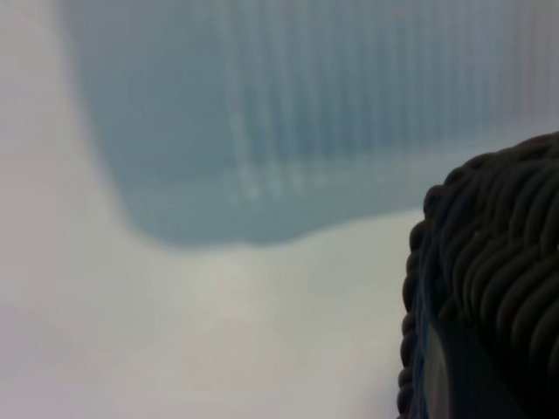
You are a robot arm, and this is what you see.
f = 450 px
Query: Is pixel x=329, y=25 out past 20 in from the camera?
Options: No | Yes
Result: No
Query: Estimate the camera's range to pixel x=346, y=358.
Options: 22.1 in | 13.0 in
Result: 13.0 in
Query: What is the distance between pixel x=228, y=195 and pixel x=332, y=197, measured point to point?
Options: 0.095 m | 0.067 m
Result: 0.067 m
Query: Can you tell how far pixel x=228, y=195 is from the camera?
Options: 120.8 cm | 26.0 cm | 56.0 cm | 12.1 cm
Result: 26.0 cm
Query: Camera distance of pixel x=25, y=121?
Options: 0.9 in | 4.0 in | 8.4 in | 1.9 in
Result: 8.4 in
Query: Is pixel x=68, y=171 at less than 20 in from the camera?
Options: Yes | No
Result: Yes
